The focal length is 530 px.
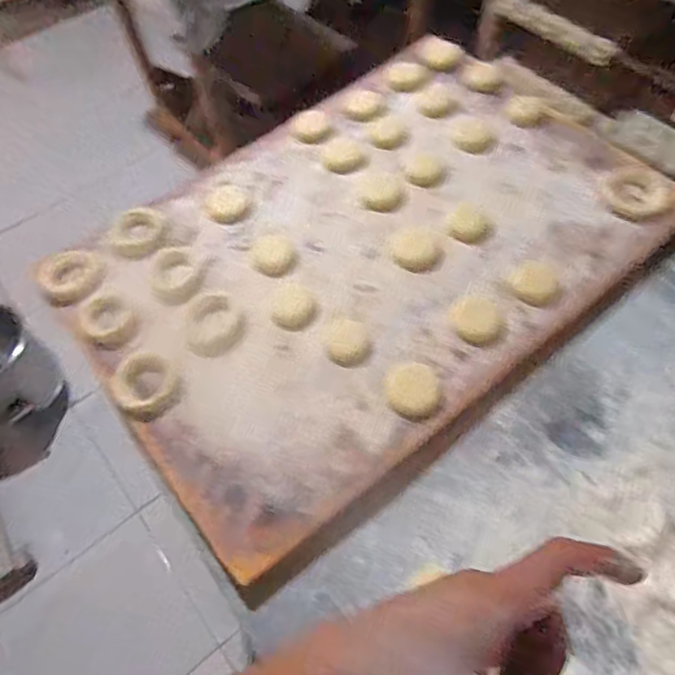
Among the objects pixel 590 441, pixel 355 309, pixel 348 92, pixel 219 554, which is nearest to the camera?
pixel 219 554

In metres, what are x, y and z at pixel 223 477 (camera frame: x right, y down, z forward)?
(-0.102, 0.126, 0.477)

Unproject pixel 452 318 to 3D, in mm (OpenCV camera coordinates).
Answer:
(116, -19, 535)

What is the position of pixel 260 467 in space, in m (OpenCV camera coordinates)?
(-0.068, 0.116, 0.474)

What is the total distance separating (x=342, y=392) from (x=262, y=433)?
0.084 meters

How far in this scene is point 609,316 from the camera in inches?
21.35

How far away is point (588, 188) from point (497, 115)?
15.5cm

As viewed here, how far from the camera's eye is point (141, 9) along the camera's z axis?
159.4 centimetres

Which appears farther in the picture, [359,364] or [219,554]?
[359,364]

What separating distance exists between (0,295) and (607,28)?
2.256m

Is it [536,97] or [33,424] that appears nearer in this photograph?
[536,97]

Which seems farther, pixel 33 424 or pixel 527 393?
pixel 33 424

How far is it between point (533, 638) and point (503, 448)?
8.92 inches

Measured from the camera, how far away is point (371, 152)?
662 millimetres

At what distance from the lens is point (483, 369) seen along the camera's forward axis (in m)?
0.508

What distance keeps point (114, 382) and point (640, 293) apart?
54.4 centimetres

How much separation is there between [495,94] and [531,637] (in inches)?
25.10

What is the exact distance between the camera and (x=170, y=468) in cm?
48.8

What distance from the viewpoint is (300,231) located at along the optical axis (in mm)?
613

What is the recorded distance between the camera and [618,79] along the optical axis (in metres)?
1.577

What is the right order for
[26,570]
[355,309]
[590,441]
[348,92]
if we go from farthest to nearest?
[26,570] > [348,92] > [355,309] > [590,441]

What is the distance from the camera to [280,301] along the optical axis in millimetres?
565

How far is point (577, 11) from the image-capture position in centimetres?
155.1
